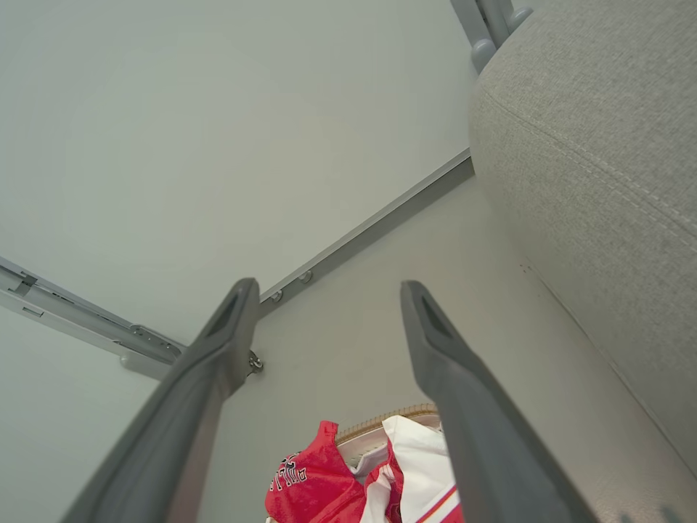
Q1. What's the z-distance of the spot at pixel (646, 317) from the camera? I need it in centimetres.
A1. 20.2 centimetres

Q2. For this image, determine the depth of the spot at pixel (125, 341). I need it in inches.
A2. 29.9 inches

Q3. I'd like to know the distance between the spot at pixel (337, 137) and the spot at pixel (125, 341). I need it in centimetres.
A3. 64.2 centimetres

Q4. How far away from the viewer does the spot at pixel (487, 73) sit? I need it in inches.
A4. 13.2 inches

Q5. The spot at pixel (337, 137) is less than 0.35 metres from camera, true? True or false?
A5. false

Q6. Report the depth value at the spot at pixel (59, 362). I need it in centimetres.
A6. 60.8 centimetres

